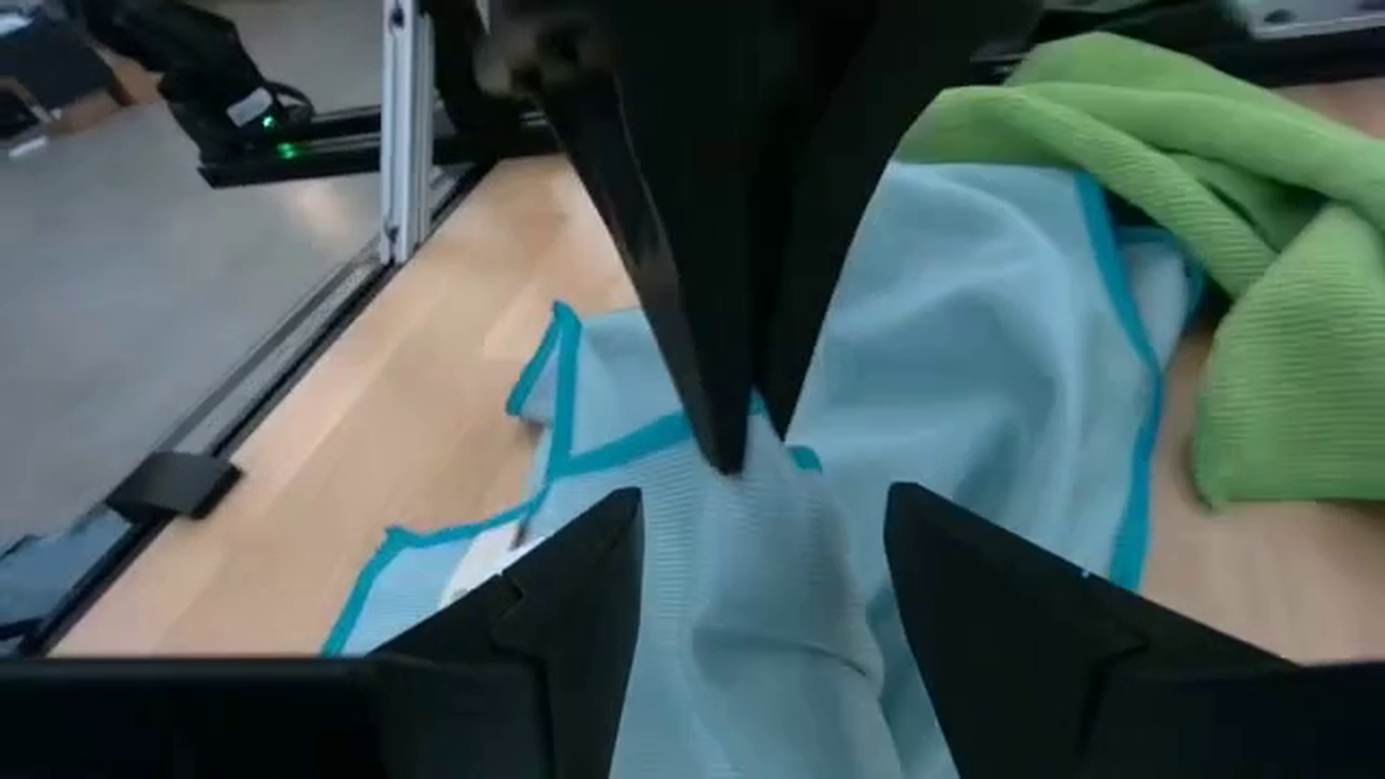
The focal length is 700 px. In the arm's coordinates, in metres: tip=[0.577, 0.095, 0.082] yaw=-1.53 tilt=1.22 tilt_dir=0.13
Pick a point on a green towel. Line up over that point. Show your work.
Green towel: pixel (1258, 176)
Going straight down, the gripper lands at: (771, 538)
Error right in the image ≈ 0.150 m
Error up in the image ≈ 0.126 m
Image right, in the arm's axes = (cos(yaw), sin(yaw)) = (cos(-1.53), sin(-1.53)) = (0.041, -0.999)
Image up, in the arm's axes = (-sin(yaw), cos(yaw)) = (0.999, 0.041)
Move = error right × image right + error up × image up = 0.150 × (0.041, -0.999) + 0.126 × (0.999, 0.041) = (0.132, -0.145) m
Target = tip + move = (0.577, 0.095) + (0.132, -0.145) = (0.709, -0.050) m
Length of the move = √(0.132² + (-0.145)²) = 0.196 m
Lined up to begin with (within 0.02 m)? 0.196 ≥ 0.02, so no
